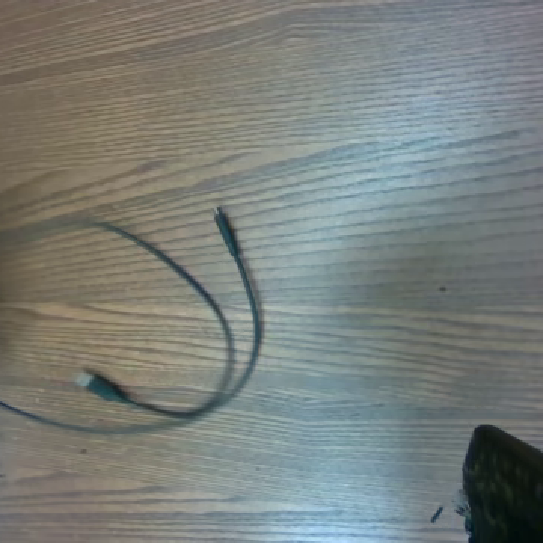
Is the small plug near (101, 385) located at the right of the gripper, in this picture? No.
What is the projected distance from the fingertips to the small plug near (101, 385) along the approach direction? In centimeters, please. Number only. 28.5
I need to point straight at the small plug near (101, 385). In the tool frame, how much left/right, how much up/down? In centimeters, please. left: 11.7, down: 20.7
